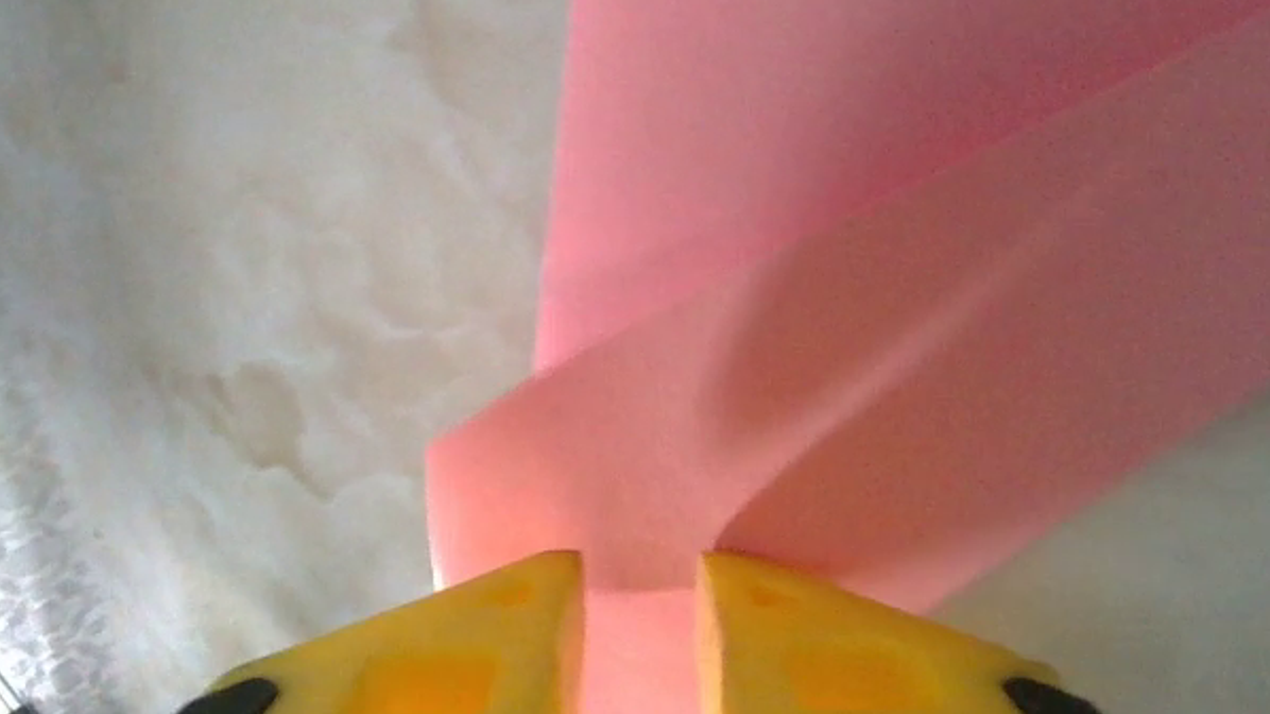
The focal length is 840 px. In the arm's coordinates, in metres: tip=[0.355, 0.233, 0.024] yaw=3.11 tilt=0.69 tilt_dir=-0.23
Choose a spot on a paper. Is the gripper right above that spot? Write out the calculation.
Paper: pixel (907, 262)
Going straight down, the gripper lands at: (664, 574)
Offset right in the image ~ 0.022 m
Offset up in the image ~ 0.041 m
Image right, in the arm's axes = (cos(yaw), sin(yaw)) = (cos(3.11), sin(3.11)) = (-1.000, 0.032)
Image up, in the arm's axes = (-sin(yaw), cos(yaw)) = (-0.032, -1.000)
Move = offset right * image right + offset up * image up = 0.022 * (-1.000, 0.032) + 0.041 * (-0.032, -1.000) = (-0.023, -0.040) m
New position = tip + move = (0.355, 0.233) + (-0.023, -0.040) = (0.332, 0.193) m
Length of the move = sqrt((-0.023)**2 + (-0.040)**2) = 0.046 m
Lined up (within 0.02 m)? 0.046 >= 0.02, so no
